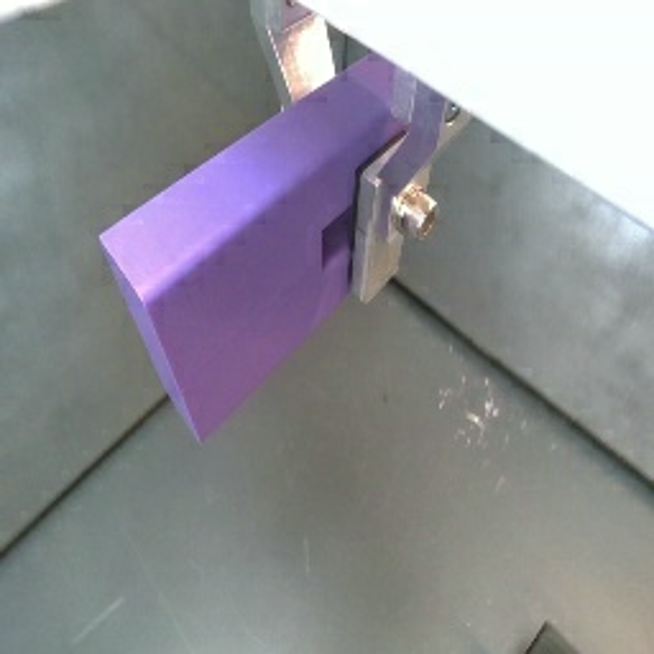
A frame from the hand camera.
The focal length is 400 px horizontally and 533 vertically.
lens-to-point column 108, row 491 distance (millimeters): 269
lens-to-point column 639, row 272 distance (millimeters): 265
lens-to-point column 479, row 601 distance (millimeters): 234
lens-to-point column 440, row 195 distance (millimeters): 333
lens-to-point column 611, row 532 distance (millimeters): 251
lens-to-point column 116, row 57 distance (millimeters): 279
